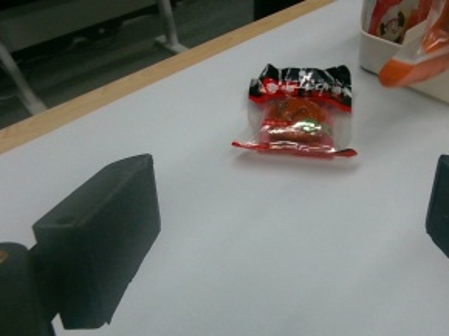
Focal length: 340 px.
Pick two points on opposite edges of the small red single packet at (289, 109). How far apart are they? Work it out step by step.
Physical span ≈ 11.5 cm
Opposite edges: (249, 109), (352, 111)
Apparent span = sqrt((352 - 249)^2 + (111 - 109)^2) = 103 px
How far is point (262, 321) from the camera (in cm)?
22.4
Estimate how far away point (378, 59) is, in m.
0.41
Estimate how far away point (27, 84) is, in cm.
143.3
